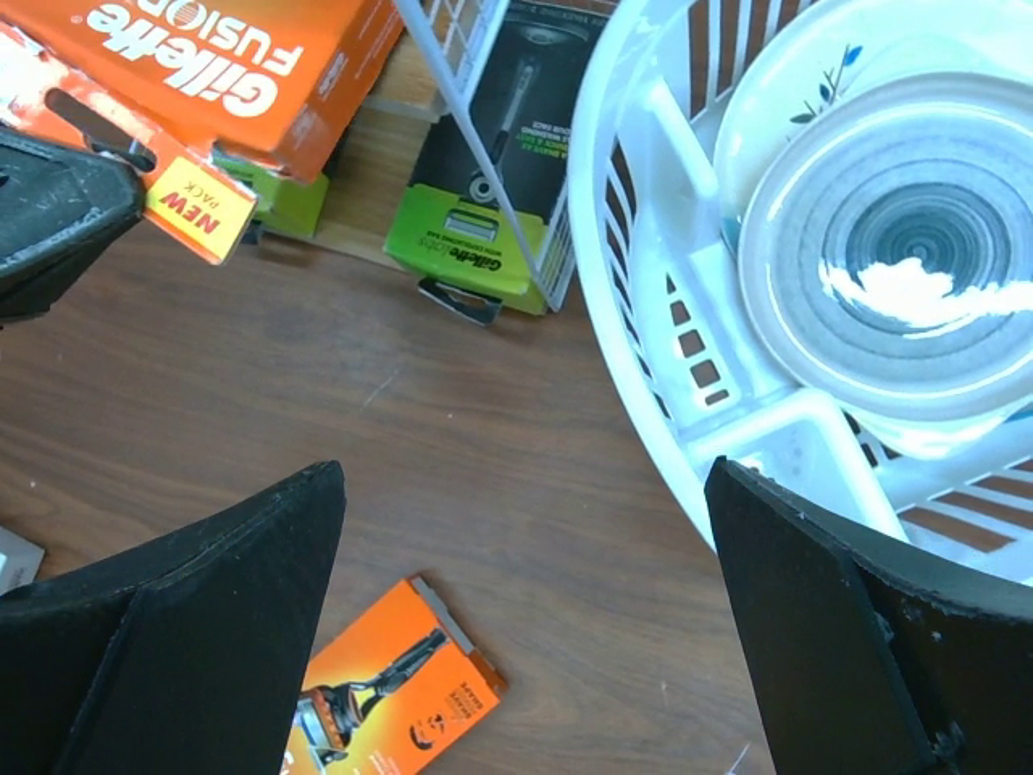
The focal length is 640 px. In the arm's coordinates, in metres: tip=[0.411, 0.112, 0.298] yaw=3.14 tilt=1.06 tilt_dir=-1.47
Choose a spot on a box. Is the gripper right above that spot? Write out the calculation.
Box: at (404, 685)
Spot straight below the gripper: (604, 496)
Error right in the image ≈ -0.130 m
Error up in the image ≈ -0.121 m
Image right, in the arm's axes = (cos(yaw), sin(yaw)) = (cos(3.14), sin(3.14)) = (-1.000, 0.002)
Image up, in the arm's axes = (-sin(yaw), cos(yaw)) = (-0.002, -1.000)
Move = error right × image right + error up × image up = -0.130 × (-1.000, 0.002) + (-0.121) × (-0.002, -1.000) = (0.130, 0.121) m
Goal = tip + move = (0.411, 0.112) + (0.130, 0.121) = (0.541, 0.233) m
Distance to move = √(0.130² + 0.121²) = 0.178 m
Lined up (within 0.02 m)? 0.178 ≥ 0.02, so no
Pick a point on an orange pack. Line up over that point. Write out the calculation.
Orange pack: at (267, 79)
Spot straight below the gripper: (604, 496)
Error right in the image ≈ -0.066 m
Error up in the image ≈ 0.102 m
Image right, in the arm's axes = (cos(yaw), sin(yaw)) = (cos(3.14), sin(3.14)) = (-1.000, 0.002)
Image up, in the arm's axes = (-sin(yaw), cos(yaw)) = (-0.002, -1.000)
Move = error right × image right + error up × image up = -0.066 × (-1.000, 0.002) + 0.102 × (-0.002, -1.000) = (0.066, -0.102) m
Goal = tip + move = (0.411, 0.112) + (0.066, -0.102) = (0.477, 0.010) m
Distance to move = √(0.066² + (-0.102)²) = 0.121 m
Lined up before moving (within 0.02 m)? 0.121 ≥ 0.02, so no
